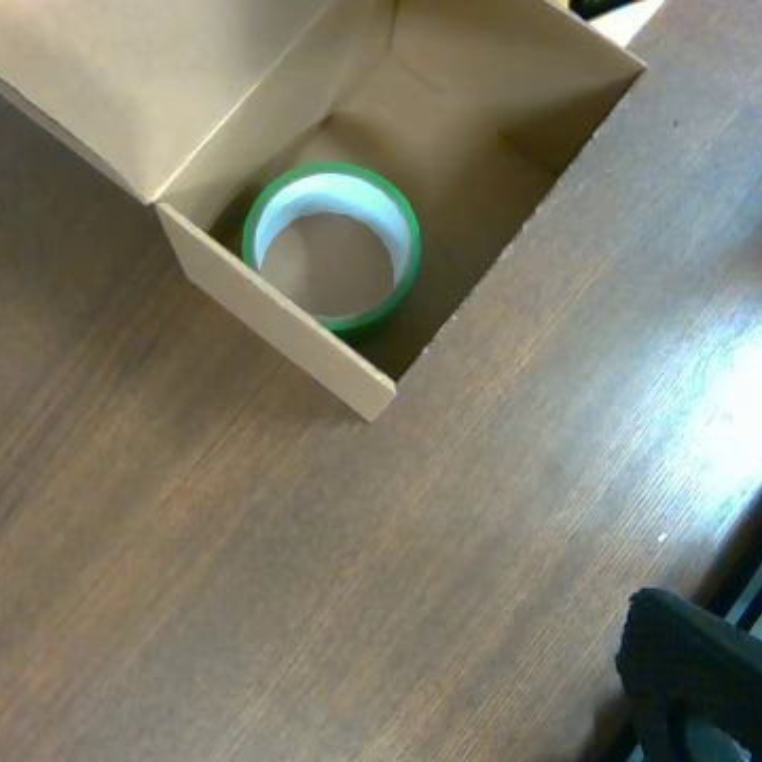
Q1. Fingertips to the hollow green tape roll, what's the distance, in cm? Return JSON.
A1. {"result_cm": 30.7}

